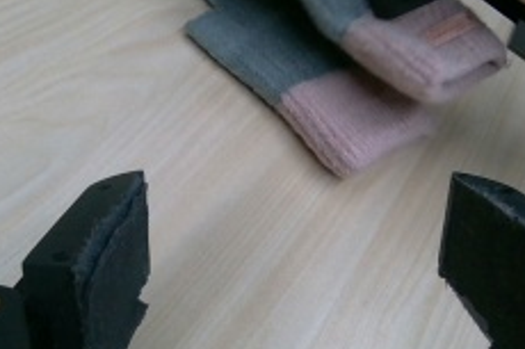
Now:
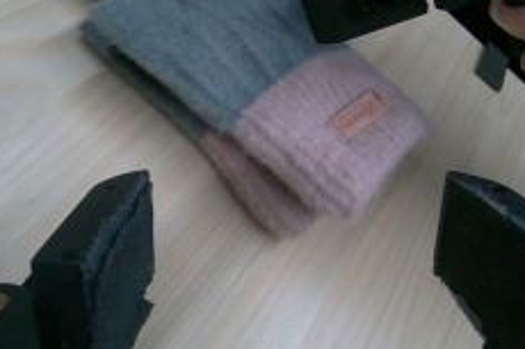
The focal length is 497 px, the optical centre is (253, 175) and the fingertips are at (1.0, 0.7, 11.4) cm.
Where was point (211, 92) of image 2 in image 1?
[266, 80]
